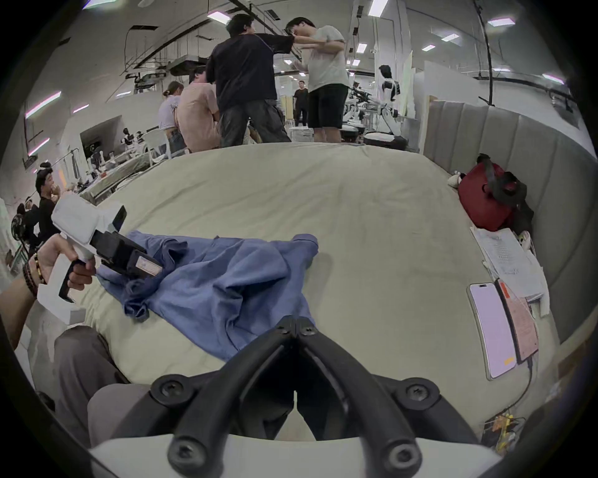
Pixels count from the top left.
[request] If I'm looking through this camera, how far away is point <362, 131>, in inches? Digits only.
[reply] 123.1
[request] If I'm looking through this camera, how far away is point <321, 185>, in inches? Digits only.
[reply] 17.4
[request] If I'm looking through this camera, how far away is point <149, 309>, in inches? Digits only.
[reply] 7.3
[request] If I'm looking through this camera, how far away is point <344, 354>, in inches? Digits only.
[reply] 2.6
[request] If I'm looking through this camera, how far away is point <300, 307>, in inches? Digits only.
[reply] 7.5
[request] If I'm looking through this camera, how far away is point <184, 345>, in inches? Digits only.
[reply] 6.2
